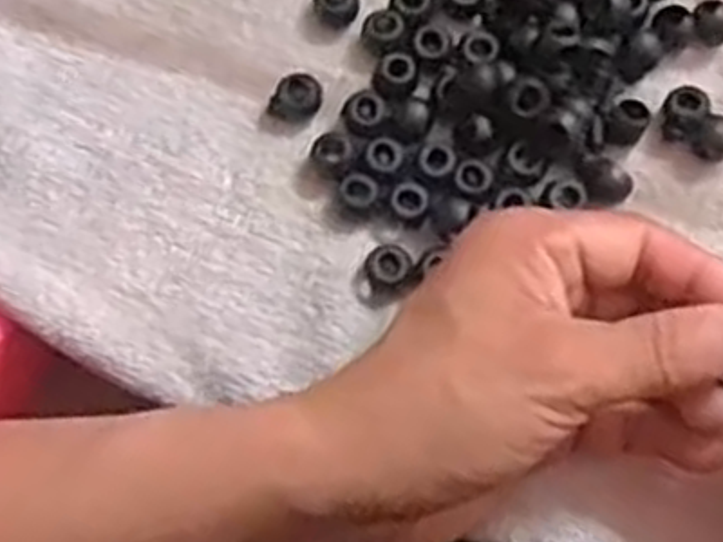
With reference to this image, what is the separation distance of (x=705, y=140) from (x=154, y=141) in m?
0.18

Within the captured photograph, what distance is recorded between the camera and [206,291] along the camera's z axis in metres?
0.42

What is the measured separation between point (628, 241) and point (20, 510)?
0.18m

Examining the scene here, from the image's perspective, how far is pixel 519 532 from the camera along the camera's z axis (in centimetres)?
40.2

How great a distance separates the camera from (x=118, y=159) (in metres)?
0.43

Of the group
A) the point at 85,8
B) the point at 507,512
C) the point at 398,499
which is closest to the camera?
the point at 398,499

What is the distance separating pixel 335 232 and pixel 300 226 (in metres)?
0.01

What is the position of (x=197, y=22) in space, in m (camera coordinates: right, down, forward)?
(-0.056, -0.086, 0.443)

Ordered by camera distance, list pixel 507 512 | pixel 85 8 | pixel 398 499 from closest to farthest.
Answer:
pixel 398 499 → pixel 507 512 → pixel 85 8

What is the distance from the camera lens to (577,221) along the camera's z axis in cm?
36.7

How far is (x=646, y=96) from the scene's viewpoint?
0.43 metres

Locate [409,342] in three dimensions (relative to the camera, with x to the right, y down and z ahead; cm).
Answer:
(1.3, 1.9, 34.9)

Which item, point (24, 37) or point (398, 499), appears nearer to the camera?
point (398, 499)

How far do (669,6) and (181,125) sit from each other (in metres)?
0.17

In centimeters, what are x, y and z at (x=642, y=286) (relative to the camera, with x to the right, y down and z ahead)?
(8.3, 0.5, 37.8)

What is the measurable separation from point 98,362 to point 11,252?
0.05 m

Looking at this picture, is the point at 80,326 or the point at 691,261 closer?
the point at 691,261

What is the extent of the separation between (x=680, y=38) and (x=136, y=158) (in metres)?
0.19

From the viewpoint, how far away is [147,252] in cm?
42.5

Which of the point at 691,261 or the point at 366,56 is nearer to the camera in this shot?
the point at 691,261

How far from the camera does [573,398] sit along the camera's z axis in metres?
0.34

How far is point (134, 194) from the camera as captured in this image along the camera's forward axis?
1.408 ft

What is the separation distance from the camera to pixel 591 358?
1.126 feet
